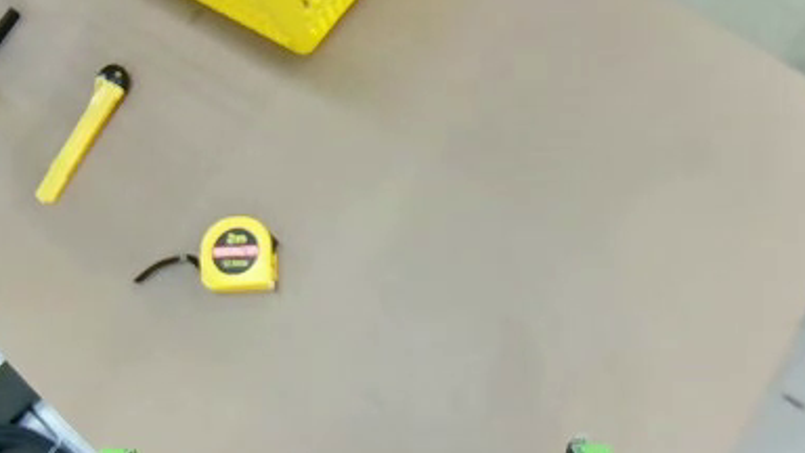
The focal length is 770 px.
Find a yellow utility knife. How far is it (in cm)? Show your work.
Pixel: (110, 82)
Opposite edges: (44, 202), (121, 67)
Size in the image = sqrt((121 - 44)**2 + (202 - 67)**2) = 155 px
Real size ~ 14.3 cm
Distance from the camera = focal length * real size / size in the image = 770 * 14.3 / 155 = 71.0 cm
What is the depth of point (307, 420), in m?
0.559
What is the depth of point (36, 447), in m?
0.733
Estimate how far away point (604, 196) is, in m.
0.565
